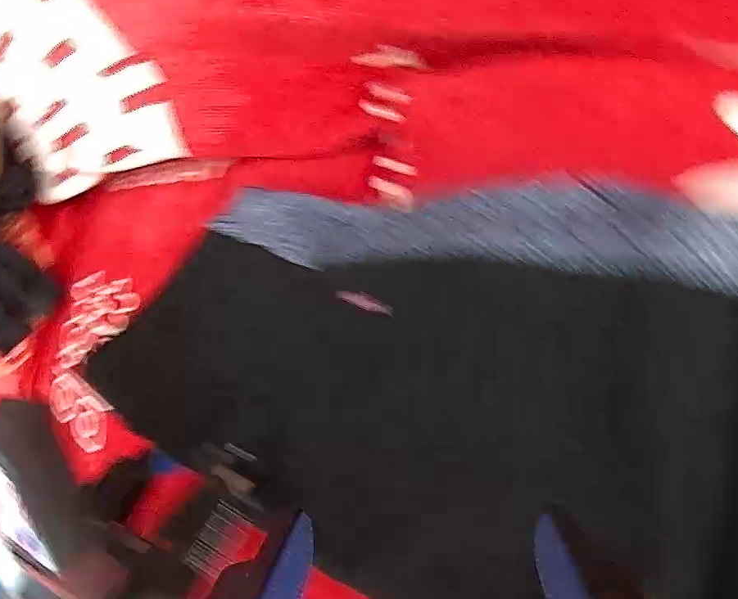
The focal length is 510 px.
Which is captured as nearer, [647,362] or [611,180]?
[647,362]

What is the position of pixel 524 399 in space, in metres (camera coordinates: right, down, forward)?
(0.063, 0.040, 0.196)

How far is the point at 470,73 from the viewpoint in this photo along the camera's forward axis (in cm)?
25.9

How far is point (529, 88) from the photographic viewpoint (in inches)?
9.29

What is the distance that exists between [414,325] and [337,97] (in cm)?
17.5

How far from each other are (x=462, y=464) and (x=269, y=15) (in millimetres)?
259

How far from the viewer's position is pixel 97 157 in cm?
44.2

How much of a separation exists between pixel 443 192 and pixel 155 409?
210 millimetres

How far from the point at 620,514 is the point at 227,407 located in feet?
0.714

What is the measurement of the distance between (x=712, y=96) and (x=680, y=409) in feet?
0.478

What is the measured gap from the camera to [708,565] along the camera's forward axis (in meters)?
0.126

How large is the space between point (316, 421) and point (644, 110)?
226 millimetres

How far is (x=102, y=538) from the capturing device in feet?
0.495

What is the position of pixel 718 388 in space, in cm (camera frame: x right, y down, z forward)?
(11.9, 2.6, 14.1)

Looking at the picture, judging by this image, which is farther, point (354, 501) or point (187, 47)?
point (187, 47)

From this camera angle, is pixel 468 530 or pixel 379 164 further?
pixel 379 164

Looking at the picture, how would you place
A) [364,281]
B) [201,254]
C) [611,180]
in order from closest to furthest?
[611,180] → [364,281] → [201,254]

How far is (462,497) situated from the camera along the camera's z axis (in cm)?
20.0

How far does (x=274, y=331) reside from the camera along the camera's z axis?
0.293m

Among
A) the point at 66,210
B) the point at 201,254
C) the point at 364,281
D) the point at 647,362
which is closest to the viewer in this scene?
the point at 647,362

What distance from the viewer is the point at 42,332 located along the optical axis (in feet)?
1.906

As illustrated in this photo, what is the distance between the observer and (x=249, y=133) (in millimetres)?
361

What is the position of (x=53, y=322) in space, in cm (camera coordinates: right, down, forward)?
(-41.2, 1.1, 56.6)
